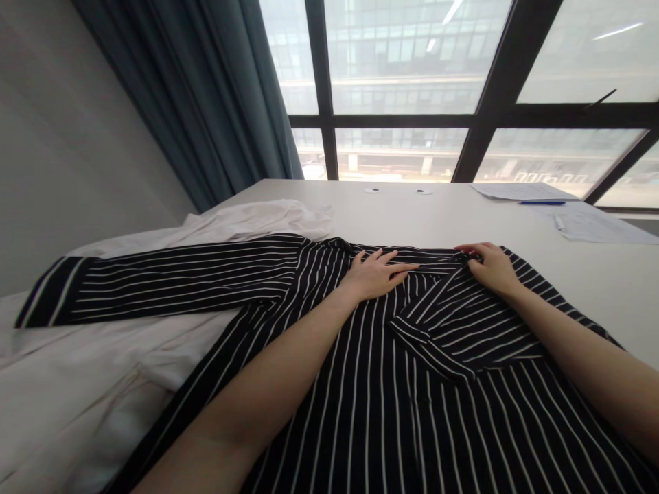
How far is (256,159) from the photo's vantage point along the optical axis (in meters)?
1.22

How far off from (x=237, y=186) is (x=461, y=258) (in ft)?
4.21

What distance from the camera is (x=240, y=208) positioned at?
19.72 inches

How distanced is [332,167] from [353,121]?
0.33m

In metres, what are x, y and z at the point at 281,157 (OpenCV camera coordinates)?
(-0.234, -0.616, 1.153)

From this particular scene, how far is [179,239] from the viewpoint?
401mm

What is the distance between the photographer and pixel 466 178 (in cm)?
116.4

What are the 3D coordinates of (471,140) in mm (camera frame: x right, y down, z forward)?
(760, -760, 1042)

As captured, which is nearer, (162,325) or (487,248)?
(162,325)

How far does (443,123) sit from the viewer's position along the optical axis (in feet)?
3.47

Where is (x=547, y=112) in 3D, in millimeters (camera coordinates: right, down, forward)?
(1051, -868, 890)

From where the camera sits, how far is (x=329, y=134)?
3.878 ft

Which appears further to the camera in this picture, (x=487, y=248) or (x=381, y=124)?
(x=381, y=124)

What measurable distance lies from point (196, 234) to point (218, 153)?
1033 millimetres

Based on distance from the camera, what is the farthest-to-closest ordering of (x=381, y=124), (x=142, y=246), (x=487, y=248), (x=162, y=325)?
1. (x=381, y=124)
2. (x=142, y=246)
3. (x=487, y=248)
4. (x=162, y=325)

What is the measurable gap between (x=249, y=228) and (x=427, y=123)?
49.15 inches

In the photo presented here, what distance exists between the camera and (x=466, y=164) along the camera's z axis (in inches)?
43.66

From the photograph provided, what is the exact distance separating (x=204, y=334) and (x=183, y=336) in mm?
20

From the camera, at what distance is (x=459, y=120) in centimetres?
101.8

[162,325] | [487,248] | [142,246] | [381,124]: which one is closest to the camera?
[162,325]

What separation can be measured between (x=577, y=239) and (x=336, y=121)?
4.065 feet

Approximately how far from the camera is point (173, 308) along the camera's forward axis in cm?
29.1
